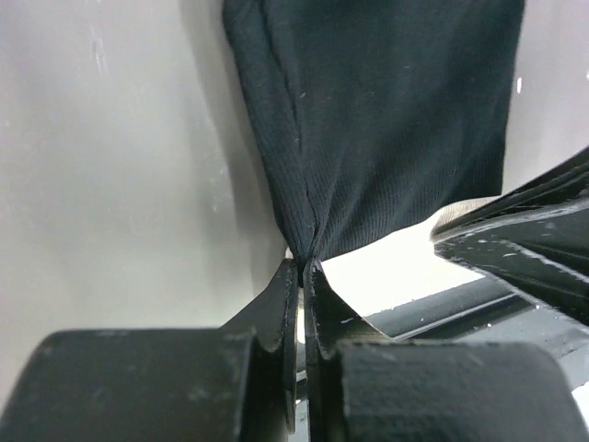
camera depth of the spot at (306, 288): 108 mm.
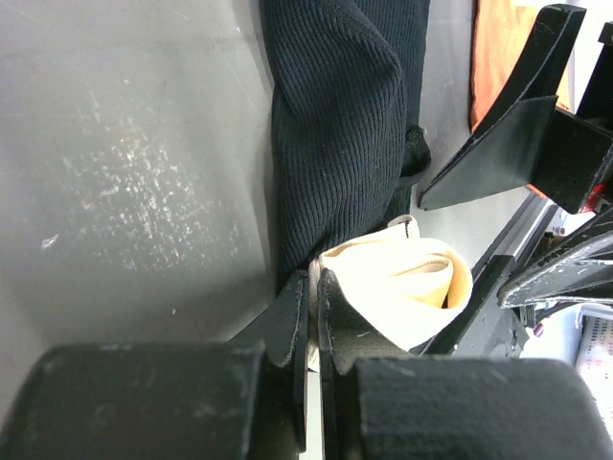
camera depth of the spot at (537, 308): 428 mm.
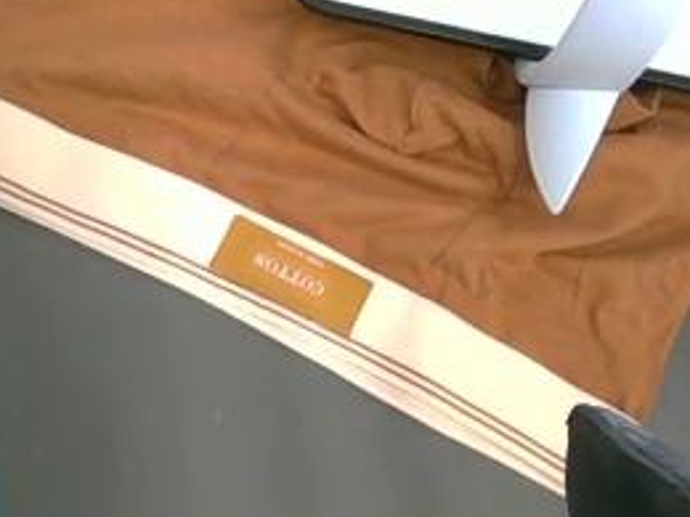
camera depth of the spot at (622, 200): 404 mm.
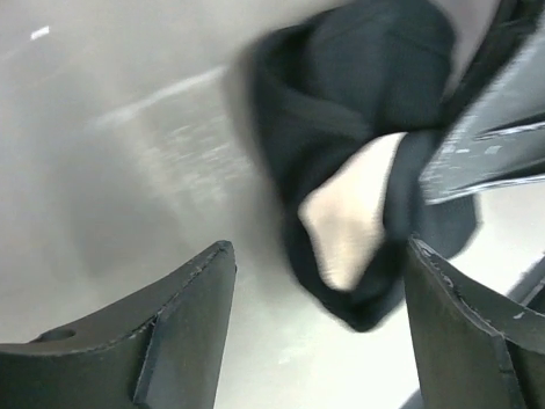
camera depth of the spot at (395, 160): 171 mm.
